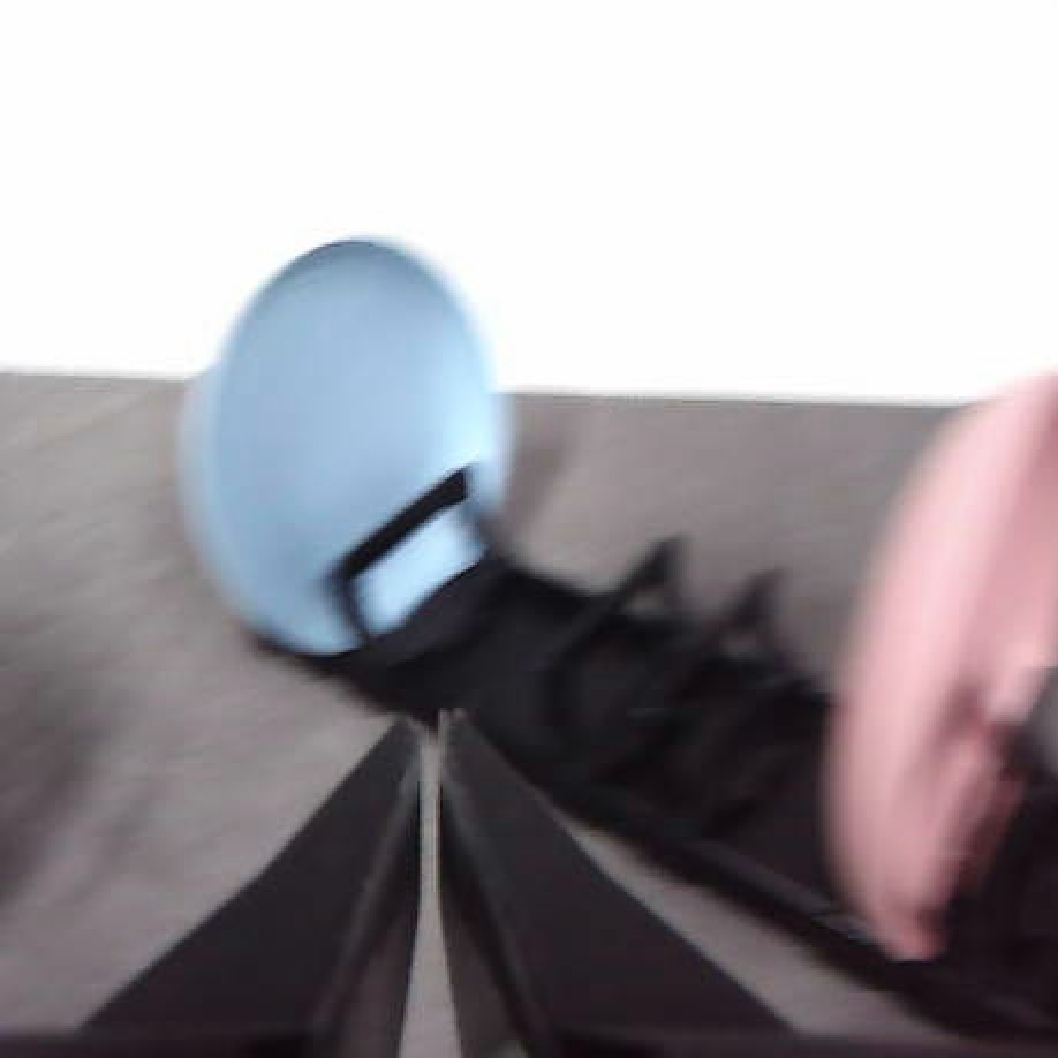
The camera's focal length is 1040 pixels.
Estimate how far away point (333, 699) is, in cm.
52.4
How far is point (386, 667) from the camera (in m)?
0.502
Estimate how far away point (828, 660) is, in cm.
51.2
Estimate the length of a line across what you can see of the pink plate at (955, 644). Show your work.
Actual size ≈ 17.7 cm
Edge pixels: (871, 928), (1037, 379)
Size in pixels = √((1037 − 871)² + (928 − 379)²) = 574 px
